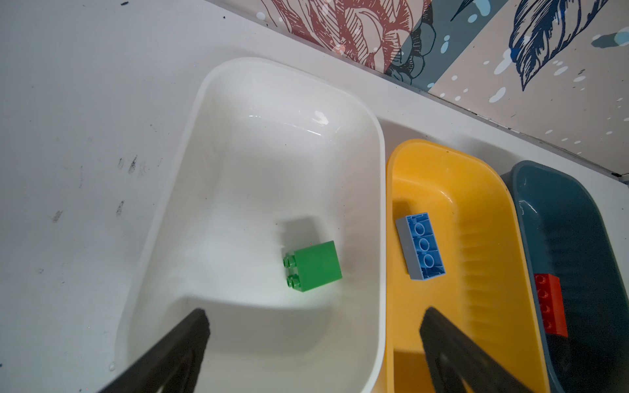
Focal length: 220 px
Operator: If only the right half of the picture were blacked out, would the blue studded plastic brick seen at <424, 264> be mostly blacked out too?
Robot: Yes.
Operator: Turning the image 90 degrees counterclockwise, in which half would the yellow tub seen at <440, 182> land, top or bottom?
Robot: Top.
Operator: Would it be a mistake to describe the blue studded plastic brick seen at <424, 264> as being to the left of the green brick seen at <313, 266> in this photo?
Robot: Yes.
